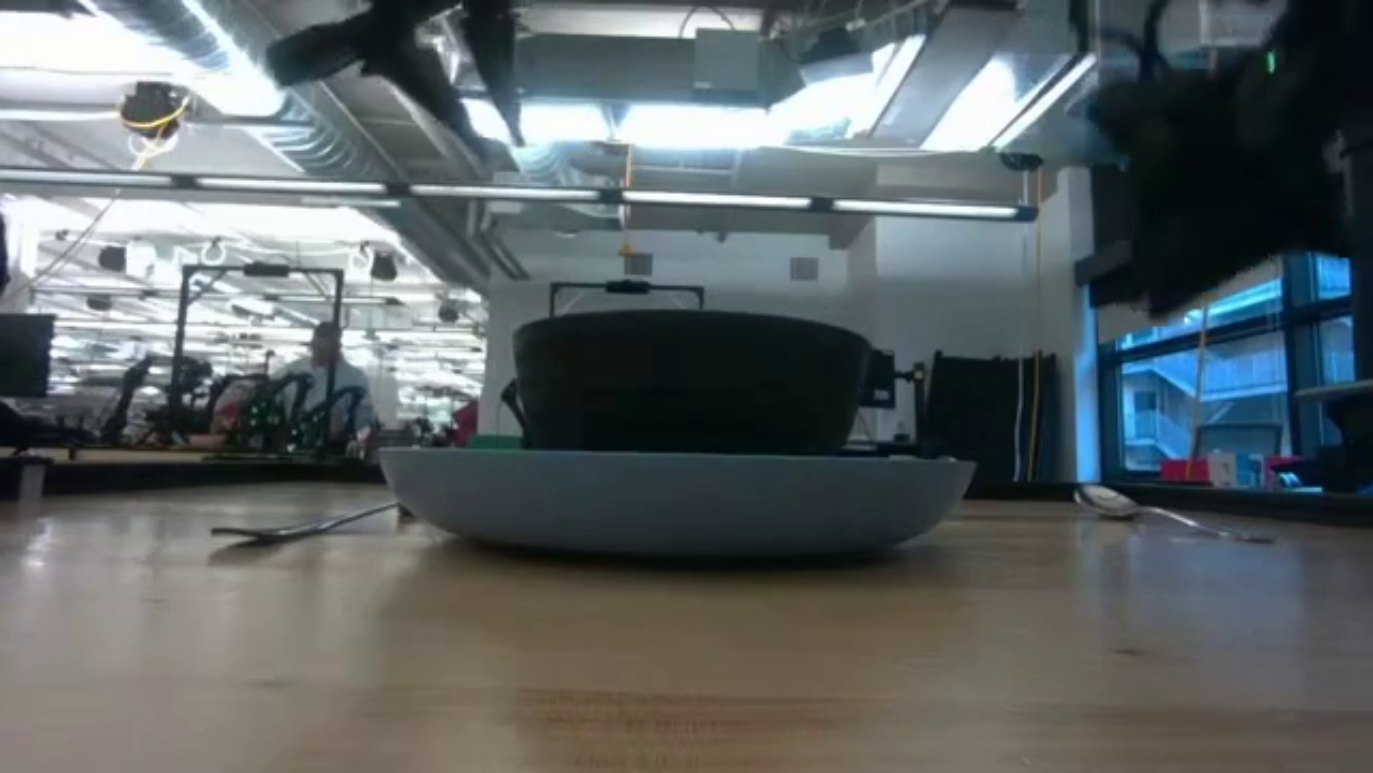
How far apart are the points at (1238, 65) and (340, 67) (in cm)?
51.6
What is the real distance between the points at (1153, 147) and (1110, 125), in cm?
8.4
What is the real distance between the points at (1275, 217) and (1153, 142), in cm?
8.2
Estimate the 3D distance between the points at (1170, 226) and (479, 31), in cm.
38.8
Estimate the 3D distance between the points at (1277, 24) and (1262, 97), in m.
0.044
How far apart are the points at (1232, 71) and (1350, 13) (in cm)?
5.1
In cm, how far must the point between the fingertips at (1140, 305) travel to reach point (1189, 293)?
2.5
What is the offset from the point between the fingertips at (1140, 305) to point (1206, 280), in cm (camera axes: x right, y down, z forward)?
2.8, -1.3, -1.6
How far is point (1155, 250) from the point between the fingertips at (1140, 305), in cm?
3.8
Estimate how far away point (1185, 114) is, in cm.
32.9
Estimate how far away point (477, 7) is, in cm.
37.1
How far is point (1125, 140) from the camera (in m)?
0.443
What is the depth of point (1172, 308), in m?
0.413
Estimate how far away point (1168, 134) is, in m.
0.365
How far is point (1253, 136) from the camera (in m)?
0.363
